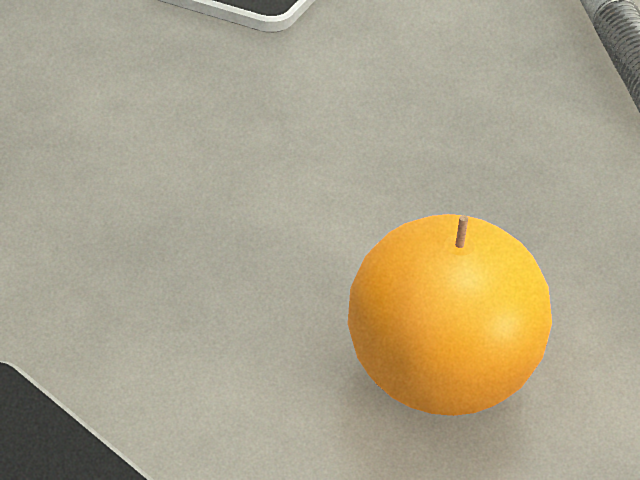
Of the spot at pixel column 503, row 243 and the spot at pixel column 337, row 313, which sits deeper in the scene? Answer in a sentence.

The farther one is the spot at pixel column 337, row 313.

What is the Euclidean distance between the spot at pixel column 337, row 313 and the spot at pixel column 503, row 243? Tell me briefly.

Roughly 7.3 cm in a straight line.

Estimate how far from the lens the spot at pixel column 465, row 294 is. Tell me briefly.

32.6 cm or so.

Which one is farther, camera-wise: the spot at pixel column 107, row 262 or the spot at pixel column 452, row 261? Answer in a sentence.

The spot at pixel column 107, row 262 is deeper.

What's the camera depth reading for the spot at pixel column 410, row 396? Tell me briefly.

About 33.9 cm.

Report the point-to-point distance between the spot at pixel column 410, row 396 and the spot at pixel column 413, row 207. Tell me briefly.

11.0 cm or so.

